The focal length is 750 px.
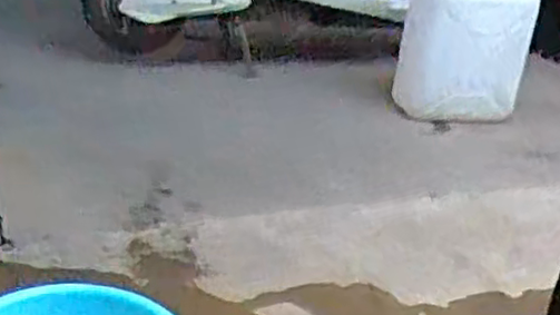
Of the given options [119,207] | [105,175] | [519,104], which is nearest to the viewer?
[119,207]

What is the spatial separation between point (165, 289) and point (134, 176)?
56.8 centimetres

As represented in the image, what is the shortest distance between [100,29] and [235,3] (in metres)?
0.517

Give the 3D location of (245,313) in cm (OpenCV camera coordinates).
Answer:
(-7.0, 31.3, 150.9)

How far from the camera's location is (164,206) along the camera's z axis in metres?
1.785

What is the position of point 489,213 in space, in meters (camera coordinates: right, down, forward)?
(0.569, 0.155, 2.166)

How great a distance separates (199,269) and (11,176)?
56.2cm

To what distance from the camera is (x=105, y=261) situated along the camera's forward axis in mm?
1586

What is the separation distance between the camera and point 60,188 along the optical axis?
1.893m

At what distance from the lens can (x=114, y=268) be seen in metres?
1.578

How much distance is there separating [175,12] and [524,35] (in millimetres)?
1184

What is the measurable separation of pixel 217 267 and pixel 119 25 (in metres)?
1.471

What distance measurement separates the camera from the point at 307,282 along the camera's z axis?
1.617 meters

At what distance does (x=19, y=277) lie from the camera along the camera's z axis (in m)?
1.583

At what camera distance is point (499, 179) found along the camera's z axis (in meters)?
2.357

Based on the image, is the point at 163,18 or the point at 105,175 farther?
the point at 163,18

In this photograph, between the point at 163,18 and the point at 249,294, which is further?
the point at 163,18

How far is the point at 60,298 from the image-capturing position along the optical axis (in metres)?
1.219

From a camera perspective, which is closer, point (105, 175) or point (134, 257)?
point (134, 257)

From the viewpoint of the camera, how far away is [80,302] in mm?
1225

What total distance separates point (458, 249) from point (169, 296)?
65.5 cm

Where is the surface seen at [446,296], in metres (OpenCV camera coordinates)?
(0.350, 0.296, 1.648)

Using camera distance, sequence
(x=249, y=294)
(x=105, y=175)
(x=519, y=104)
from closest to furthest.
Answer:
(x=249, y=294) → (x=105, y=175) → (x=519, y=104)
